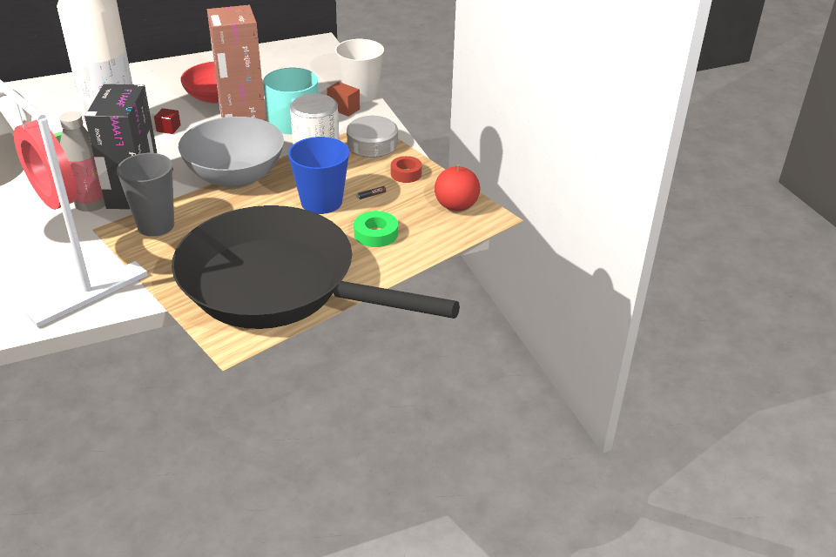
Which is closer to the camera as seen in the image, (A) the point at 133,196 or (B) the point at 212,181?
(A) the point at 133,196

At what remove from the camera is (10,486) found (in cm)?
175.5

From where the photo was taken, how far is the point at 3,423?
6.157 ft

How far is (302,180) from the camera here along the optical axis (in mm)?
1375

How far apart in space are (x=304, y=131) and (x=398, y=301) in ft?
1.32

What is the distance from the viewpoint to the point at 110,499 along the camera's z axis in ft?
5.70

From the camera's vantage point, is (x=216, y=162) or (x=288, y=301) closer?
(x=288, y=301)

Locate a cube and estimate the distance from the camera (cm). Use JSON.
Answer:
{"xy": [167, 121], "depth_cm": 157.6}

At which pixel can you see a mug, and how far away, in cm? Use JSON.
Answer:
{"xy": [284, 99], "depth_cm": 155.6}

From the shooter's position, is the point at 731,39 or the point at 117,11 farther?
the point at 731,39

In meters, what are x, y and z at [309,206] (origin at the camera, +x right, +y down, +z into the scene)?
(-0.163, -0.108, 1.410)

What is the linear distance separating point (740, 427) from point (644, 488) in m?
0.27

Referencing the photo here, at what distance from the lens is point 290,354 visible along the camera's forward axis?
2.04 meters

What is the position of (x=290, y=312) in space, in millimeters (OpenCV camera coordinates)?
(-161, 42, 1181)

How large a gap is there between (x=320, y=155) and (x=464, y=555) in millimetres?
752

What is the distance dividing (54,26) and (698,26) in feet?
3.70

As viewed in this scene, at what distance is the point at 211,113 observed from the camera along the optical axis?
5.408 ft

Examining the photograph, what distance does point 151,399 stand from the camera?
193.5cm

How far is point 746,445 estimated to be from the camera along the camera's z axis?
1.87 m
